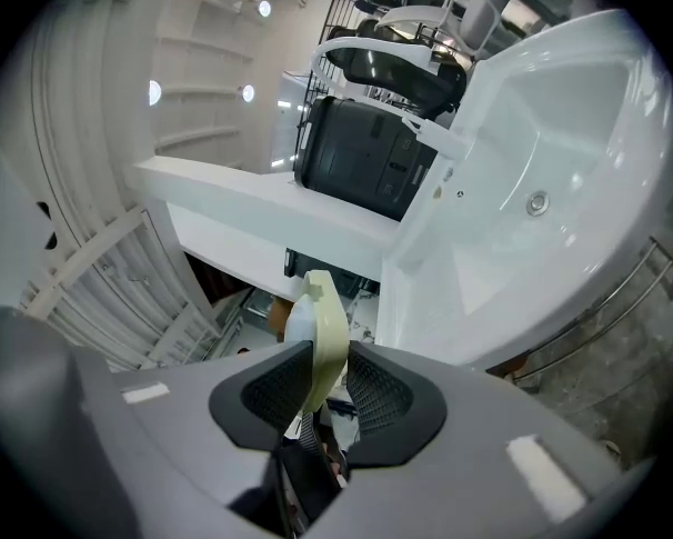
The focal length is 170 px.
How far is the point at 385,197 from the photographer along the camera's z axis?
778 millimetres

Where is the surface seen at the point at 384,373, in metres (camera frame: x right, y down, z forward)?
(0.024, 0.051, 0.074)

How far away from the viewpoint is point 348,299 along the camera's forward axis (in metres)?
1.38

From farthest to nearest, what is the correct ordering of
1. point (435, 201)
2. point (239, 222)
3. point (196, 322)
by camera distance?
point (196, 322)
point (239, 222)
point (435, 201)

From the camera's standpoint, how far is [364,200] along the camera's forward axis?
811 mm

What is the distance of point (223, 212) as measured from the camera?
70.1cm

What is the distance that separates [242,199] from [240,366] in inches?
29.67

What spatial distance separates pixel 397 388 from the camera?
6.6 cm

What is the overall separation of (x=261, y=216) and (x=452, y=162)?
2.317 feet

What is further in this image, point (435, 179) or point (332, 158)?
point (332, 158)

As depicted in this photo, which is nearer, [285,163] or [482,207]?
[482,207]

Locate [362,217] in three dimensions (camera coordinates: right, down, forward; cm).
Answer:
(11.5, -22.9, 71.1)

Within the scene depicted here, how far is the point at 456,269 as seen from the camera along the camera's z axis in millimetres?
328

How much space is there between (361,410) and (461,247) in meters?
0.41

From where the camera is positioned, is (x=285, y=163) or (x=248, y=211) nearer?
(x=248, y=211)

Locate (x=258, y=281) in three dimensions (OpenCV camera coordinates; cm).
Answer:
(-74.8, 12.1, 151.4)

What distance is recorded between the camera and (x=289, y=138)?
408.9cm

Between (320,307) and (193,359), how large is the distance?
4.49 meters

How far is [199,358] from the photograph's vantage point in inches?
114.94

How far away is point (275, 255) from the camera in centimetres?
169.7

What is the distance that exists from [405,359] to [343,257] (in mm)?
639

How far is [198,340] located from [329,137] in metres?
4.14

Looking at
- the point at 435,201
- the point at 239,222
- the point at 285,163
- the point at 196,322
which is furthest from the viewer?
the point at 285,163
